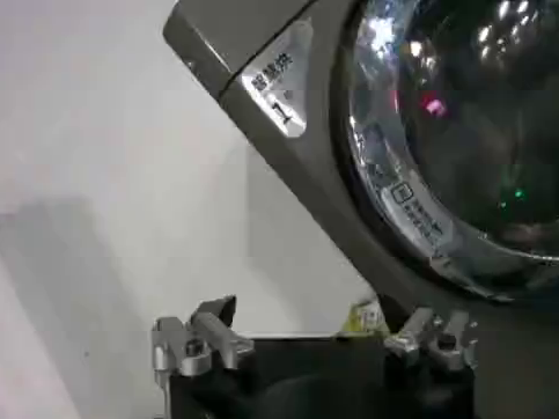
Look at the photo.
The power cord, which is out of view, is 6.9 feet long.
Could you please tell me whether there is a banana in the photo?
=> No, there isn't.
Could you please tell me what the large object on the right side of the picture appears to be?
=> A front-loading washer or dryer
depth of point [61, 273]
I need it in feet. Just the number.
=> 4
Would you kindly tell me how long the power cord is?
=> 6.9 feet
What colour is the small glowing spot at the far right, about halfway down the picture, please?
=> The small glowing spot is green.
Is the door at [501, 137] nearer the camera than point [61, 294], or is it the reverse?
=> door at [501, 137]
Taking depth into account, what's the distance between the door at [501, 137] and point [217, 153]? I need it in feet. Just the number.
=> 3
